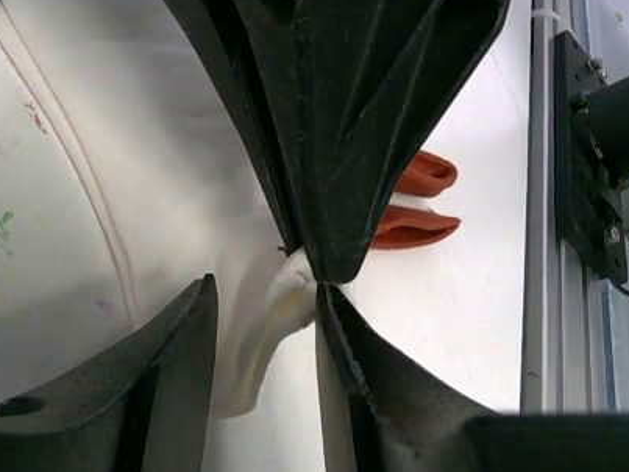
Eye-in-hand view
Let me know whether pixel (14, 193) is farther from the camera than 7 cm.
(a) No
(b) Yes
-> (b)
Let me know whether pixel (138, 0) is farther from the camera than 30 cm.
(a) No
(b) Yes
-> (a)
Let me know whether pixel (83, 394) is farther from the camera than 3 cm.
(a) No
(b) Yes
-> (b)
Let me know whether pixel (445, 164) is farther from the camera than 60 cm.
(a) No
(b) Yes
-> (a)
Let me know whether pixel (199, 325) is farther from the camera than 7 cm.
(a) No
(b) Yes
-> (b)
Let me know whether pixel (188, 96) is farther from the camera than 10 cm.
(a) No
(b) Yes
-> (b)
